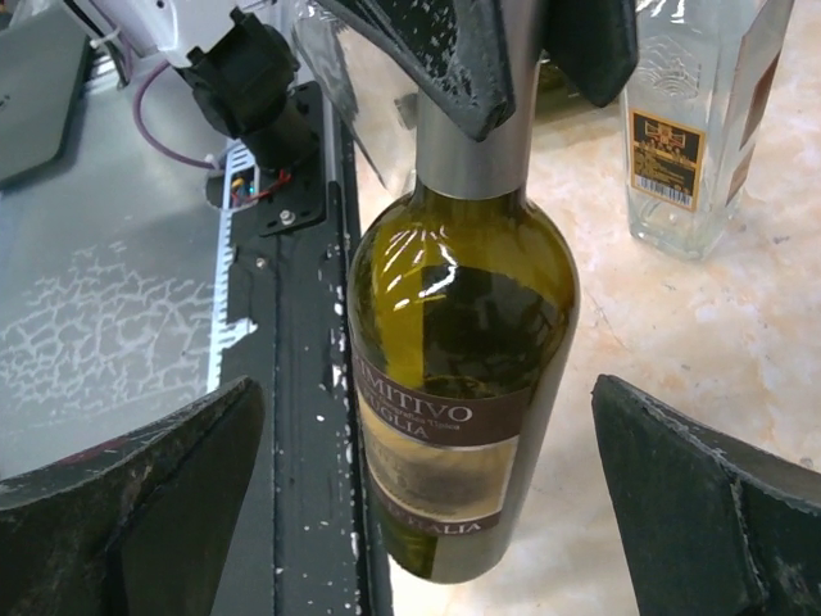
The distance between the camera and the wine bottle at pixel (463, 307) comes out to five inches.
